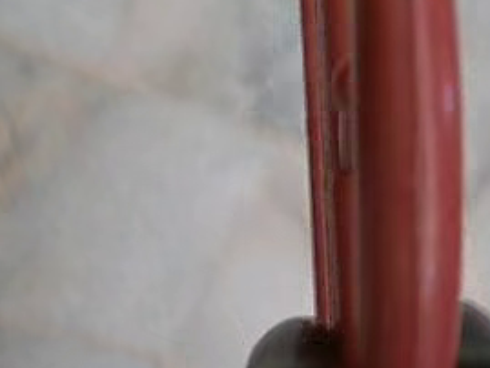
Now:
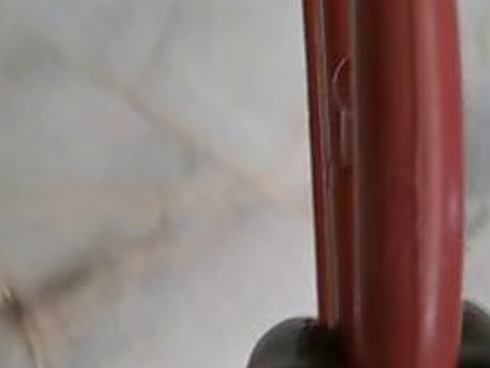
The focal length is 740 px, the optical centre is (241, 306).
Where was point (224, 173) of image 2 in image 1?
[65, 73]
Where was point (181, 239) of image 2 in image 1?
[37, 151]
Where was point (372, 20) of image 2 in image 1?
on the gripper
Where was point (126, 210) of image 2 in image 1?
out of view
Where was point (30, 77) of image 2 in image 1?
out of view
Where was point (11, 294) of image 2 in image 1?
out of view
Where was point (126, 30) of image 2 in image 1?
out of view
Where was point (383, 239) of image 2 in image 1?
on the gripper
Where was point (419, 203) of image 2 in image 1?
on the gripper
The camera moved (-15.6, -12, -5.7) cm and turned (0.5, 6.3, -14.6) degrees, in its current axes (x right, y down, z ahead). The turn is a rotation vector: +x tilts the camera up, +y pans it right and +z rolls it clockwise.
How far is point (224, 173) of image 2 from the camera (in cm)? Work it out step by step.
In image 1: (65, 73)
Lens distortion: small
Corrected for the turn = (65, 73) rotated by (-0.5, -6.3, 14.6) degrees = (44, 25)
Disparity in x = 44 - 224 = -180 px
Pixels from centre = 44 - 241 = -197 px
Depth = (focal length * move right - pixels from centre * move ahead) / disparity = (740 * (-15.6) - (-197) * (-5.7)) / (-180) = (-11544 - 1122.9) / (-180) = -12666.9 / (-180) = 70.4 cm
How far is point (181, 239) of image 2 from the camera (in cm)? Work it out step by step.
In image 1: (37, 151)
Lens distortion: small
Corrected for the turn = (37, 151) rotated by (-0.5, -6.3, 14.6) degrees = (-5, 94)
Disparity in x = -5 - 181 = -186 px
Pixels from centre = -5 - 241 = -246 px
Depth = (focal length * move right - pixels from centre * move ahead) / disparity = (740 * (-15.6) - (-246) * (-5.7)) / (-186) = (-11544 - 1402.2) / (-186) = -12946.2 / (-186) = 69.6 cm
